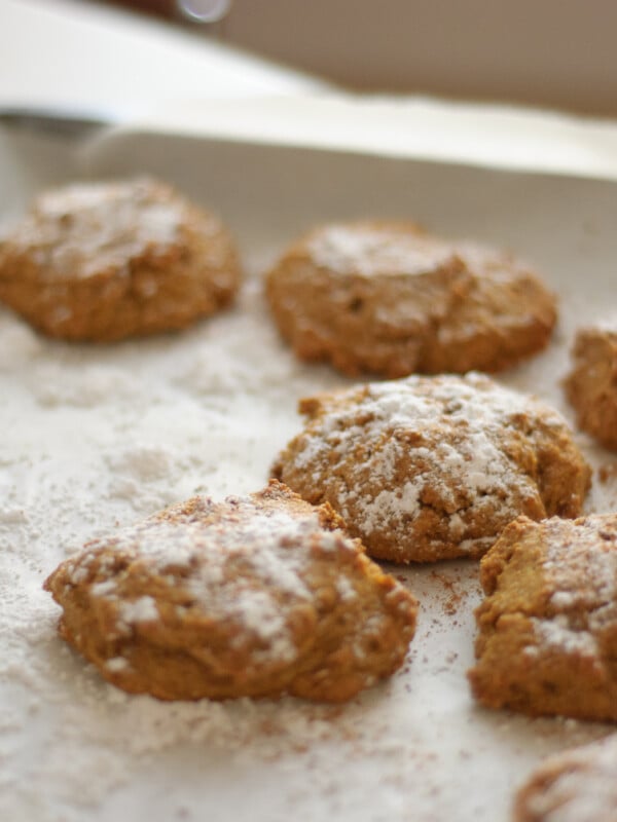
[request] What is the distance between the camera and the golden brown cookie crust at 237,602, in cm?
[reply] 21.7 centimeters
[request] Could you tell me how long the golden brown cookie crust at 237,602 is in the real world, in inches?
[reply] 2.4 inches
